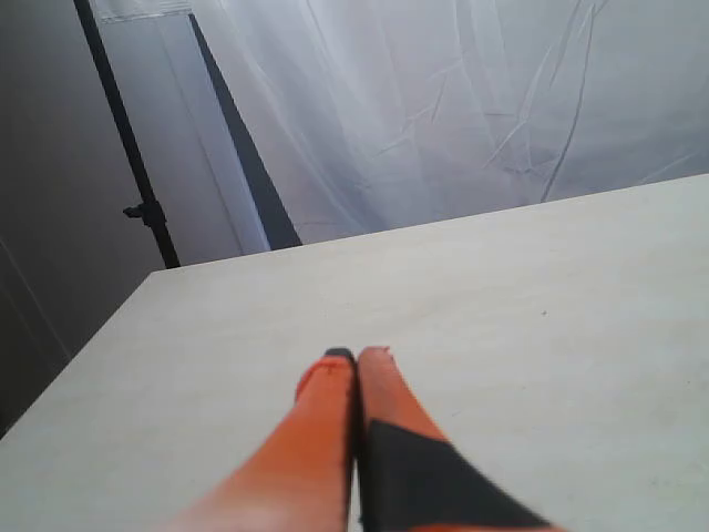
In this image, is the dark stand pole at column 125, row 140 over 70 in away from the camera? Return a boolean.
False
In terms of distance from the camera, by what margin does the point at column 21, row 237 exceed the point at column 640, row 161?
My estimate is 20.7 in.
Depth reading at the point at column 160, row 165?
The point at column 160, row 165 sits about 45.4 in away.
